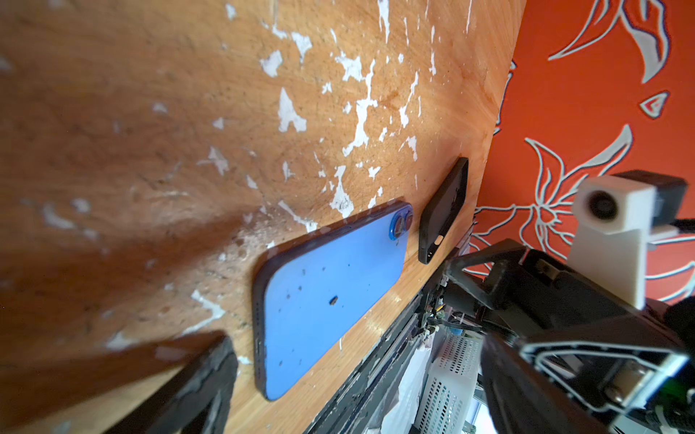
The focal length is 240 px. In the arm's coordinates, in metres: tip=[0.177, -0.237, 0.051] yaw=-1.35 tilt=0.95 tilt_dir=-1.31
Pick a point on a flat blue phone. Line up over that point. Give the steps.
Flat blue phone: pixel (330, 297)
Where the gripper would land: (292, 309)
Error right in the image ≈ 0.025 m
Error up in the image ≈ -0.012 m (measured parallel to the ground, though from here the point appears above the landing spot)
Image right, in the arm's axes = (cos(yaw), sin(yaw)) = (cos(-1.35), sin(-1.35)) = (0.219, -0.976)
Image up, in the arm's axes = (-sin(yaw), cos(yaw)) = (0.976, 0.219)
Move = error right × image right + error up × image up = 0.025 × (0.219, -0.976) + (-0.012) × (0.976, 0.219) = (-0.006, -0.027) m
Goal = tip + move = (0.177, -0.237) + (-0.006, -0.027) = (0.171, -0.264) m
Length of the move = √((-0.006)² + (-0.027)²) = 0.028 m
Lined up before moving (within 0.02 m)? 0.028 ≥ 0.02, so no
